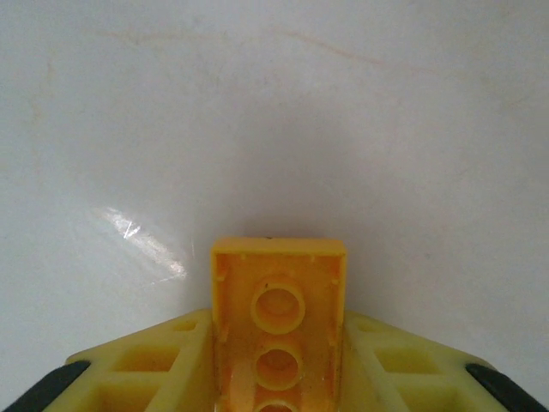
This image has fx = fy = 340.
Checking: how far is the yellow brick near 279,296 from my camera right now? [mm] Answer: The camera sees the yellow brick near 279,296 at a depth of 83 mm.
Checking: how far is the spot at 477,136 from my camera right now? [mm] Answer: The camera sees the spot at 477,136 at a depth of 88 mm.
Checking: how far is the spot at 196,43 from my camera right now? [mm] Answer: The camera sees the spot at 196,43 at a depth of 88 mm.
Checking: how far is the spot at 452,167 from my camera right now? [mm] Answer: The camera sees the spot at 452,167 at a depth of 90 mm.
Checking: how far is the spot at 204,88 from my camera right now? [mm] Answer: The camera sees the spot at 204,88 at a depth of 89 mm.
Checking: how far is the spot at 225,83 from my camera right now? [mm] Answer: The camera sees the spot at 225,83 at a depth of 89 mm.
